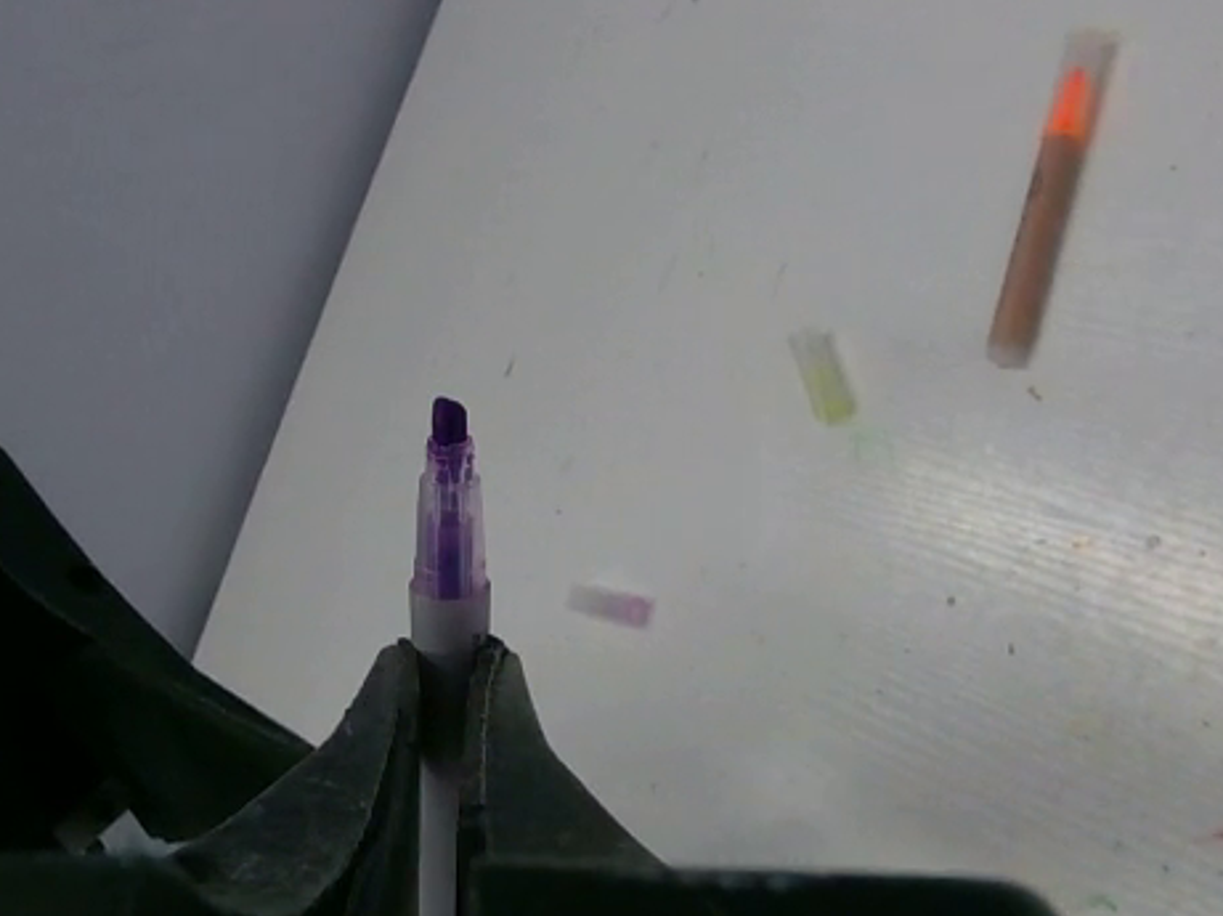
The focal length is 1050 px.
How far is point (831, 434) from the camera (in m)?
0.41
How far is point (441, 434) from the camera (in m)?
0.13
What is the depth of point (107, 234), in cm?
65.9
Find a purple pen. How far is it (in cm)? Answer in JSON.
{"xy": [449, 582], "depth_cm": 13.6}
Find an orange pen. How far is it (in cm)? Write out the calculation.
Position in the image: (1073, 112)
Edge pixels: (1004, 366), (1094, 33)
Size in the image = √((1094 − 1004)² + (366 − 33)²) = 345 px
Real size ≈ 12.4 cm
Depth = focal length × real size ÷ size in the image = 1050 × 12.4 ÷ 345 = 37.7 cm
